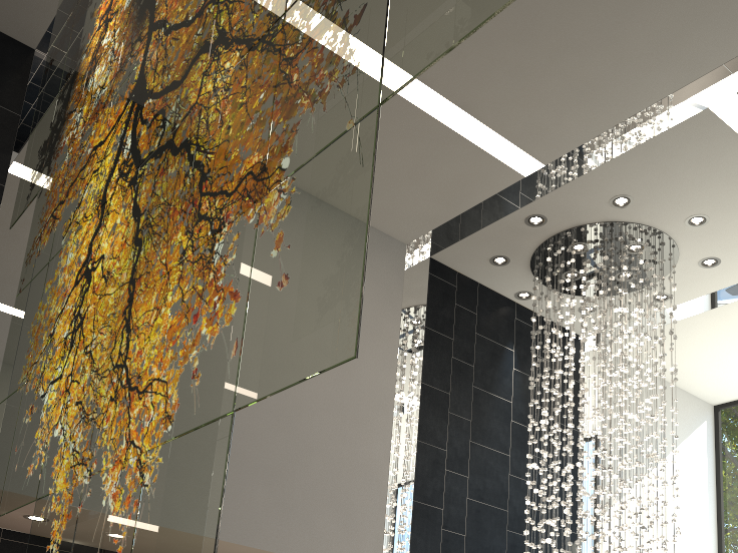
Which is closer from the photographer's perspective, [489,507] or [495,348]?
[489,507]

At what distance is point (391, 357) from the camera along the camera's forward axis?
7762mm

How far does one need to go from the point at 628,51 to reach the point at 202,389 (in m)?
4.86

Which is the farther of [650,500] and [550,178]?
[550,178]

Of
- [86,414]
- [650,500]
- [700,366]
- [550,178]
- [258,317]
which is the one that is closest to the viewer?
[258,317]

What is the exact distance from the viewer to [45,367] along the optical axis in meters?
3.32

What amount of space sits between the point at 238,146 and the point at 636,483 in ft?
17.7

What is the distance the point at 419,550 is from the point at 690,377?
479 centimetres

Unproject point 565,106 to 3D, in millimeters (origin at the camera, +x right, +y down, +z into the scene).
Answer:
(1377, -1150, 6673)

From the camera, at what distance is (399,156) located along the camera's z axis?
7.28 meters

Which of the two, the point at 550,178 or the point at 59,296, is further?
the point at 550,178

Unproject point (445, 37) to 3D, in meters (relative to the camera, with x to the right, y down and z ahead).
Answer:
(0.14, -0.44, 1.81)

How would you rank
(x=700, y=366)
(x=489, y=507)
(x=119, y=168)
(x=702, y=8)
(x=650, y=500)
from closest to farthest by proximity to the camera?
1. (x=119, y=168)
2. (x=702, y=8)
3. (x=650, y=500)
4. (x=489, y=507)
5. (x=700, y=366)

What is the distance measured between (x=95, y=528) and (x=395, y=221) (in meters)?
5.90

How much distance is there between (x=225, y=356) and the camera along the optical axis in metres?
2.09

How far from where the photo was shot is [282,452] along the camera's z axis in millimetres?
6646

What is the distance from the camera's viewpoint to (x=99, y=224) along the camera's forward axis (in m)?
3.32

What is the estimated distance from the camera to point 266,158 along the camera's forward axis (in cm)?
230

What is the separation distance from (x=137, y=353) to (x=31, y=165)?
250 cm

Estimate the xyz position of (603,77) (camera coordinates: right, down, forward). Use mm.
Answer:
(1566, -1283, 6411)

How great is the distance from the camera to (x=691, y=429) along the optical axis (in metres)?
10.6

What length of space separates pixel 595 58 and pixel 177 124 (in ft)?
13.2

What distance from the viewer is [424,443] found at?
7664mm
